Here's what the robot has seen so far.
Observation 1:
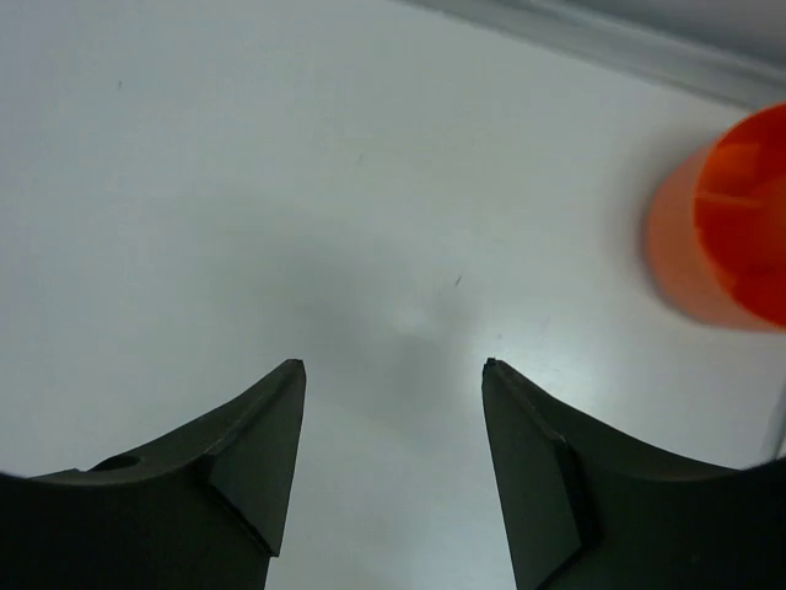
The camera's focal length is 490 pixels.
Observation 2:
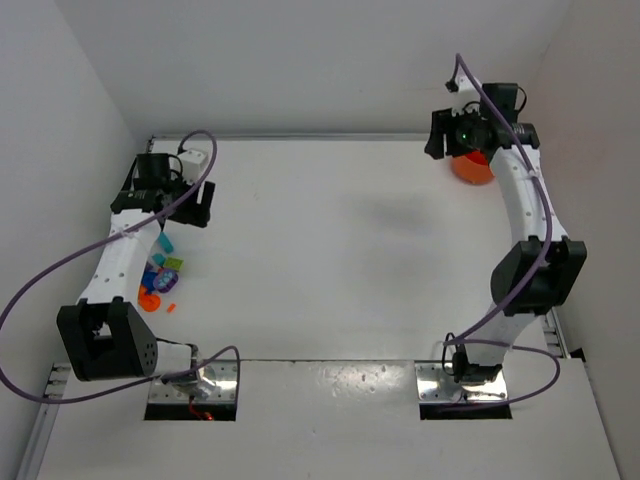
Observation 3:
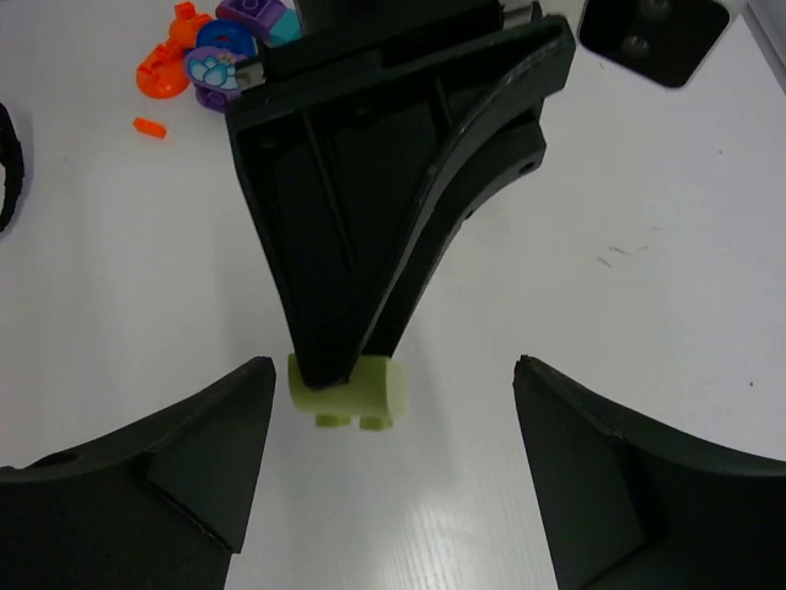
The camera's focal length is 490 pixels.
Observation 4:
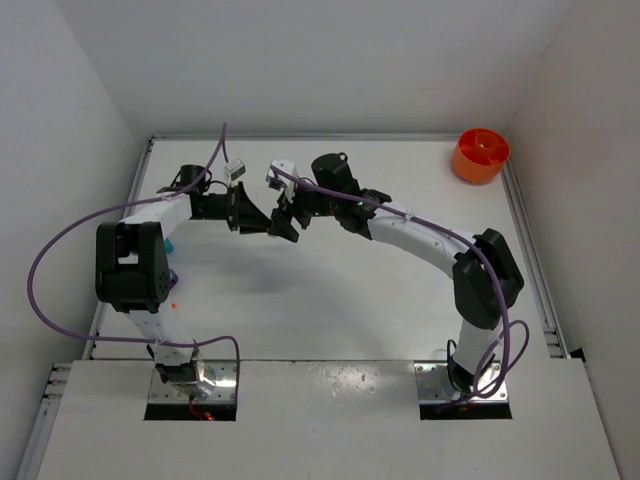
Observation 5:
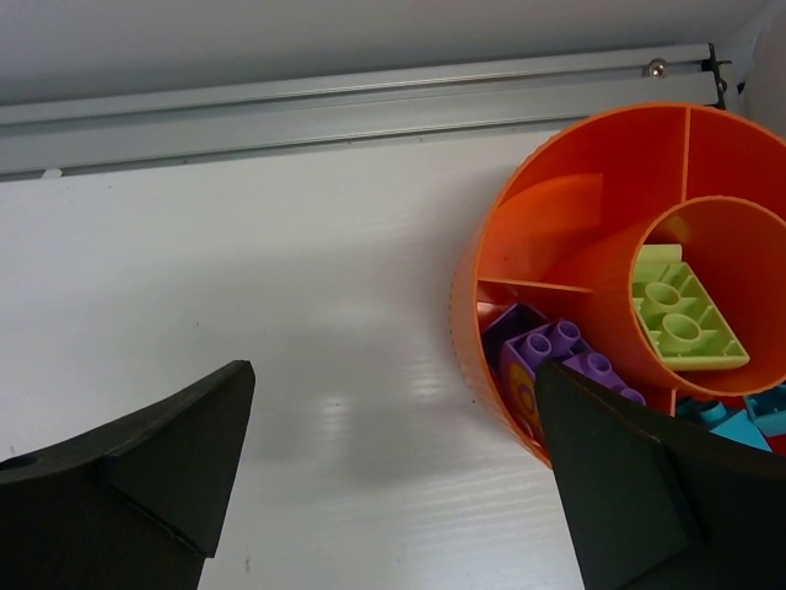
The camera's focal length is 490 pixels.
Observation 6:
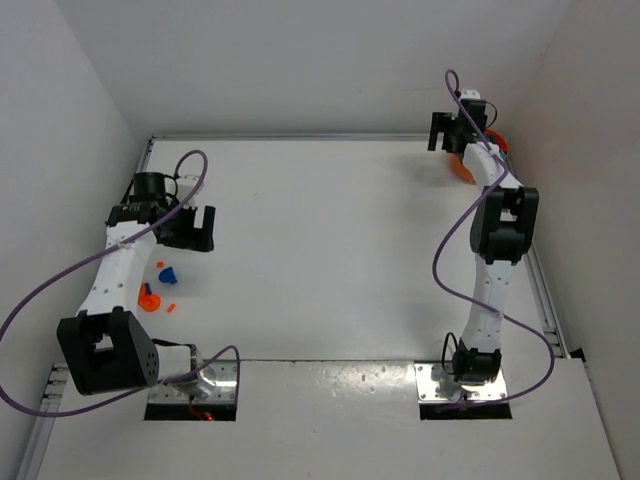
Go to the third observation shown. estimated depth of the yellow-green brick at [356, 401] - 15 centimetres
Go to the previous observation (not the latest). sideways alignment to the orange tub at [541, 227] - 7 centimetres to the right
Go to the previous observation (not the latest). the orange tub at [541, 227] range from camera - 25 centimetres
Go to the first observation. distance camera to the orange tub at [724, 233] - 33 centimetres
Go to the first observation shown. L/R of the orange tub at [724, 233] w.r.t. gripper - right
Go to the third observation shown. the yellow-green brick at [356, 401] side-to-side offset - 1 centimetre to the left
